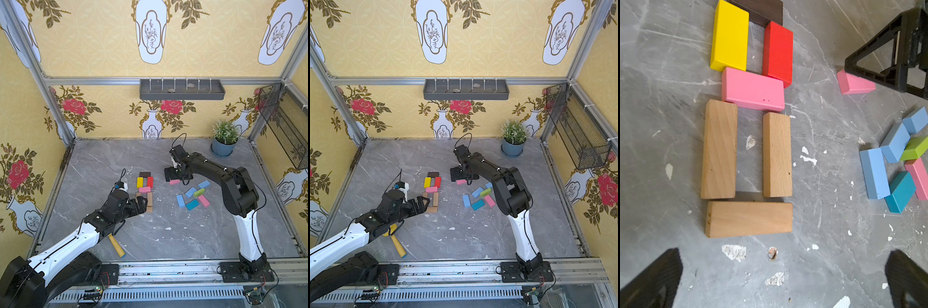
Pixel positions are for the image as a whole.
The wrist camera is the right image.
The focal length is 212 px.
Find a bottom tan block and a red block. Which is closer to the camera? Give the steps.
Bottom tan block: pixel (749, 218), depth ≈ 17.3 cm
Red block: pixel (778, 52), depth ≈ 22.1 cm
Compare the depths: 17.3 < 22.1
Closer to the camera: bottom tan block
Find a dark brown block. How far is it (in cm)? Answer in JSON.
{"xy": [756, 1], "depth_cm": 21.8}
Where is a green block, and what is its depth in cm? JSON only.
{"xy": [916, 148], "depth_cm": 31.1}
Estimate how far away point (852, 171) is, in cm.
26.9
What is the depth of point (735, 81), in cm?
18.8
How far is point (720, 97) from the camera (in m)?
0.193
